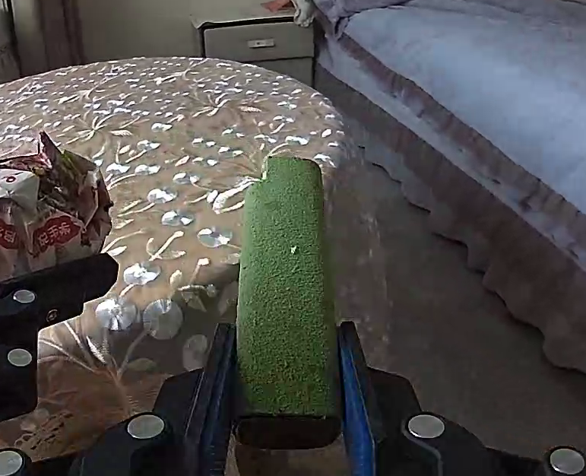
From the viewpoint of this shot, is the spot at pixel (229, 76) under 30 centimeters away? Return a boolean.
false
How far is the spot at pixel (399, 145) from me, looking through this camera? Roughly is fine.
approx. 135 centimeters
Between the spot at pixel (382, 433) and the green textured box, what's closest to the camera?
the spot at pixel (382, 433)
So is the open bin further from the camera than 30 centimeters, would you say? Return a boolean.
I'd need a view that shows the open bin, and this one doesn't.
